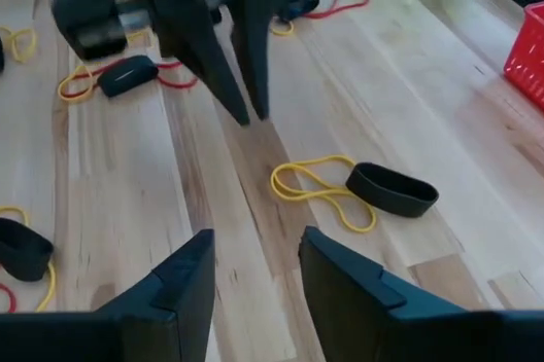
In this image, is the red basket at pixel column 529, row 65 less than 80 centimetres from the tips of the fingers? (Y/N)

Y

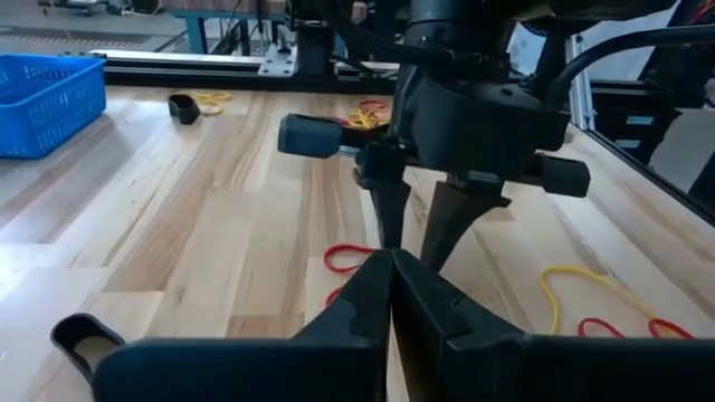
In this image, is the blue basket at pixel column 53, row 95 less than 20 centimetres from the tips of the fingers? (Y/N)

N

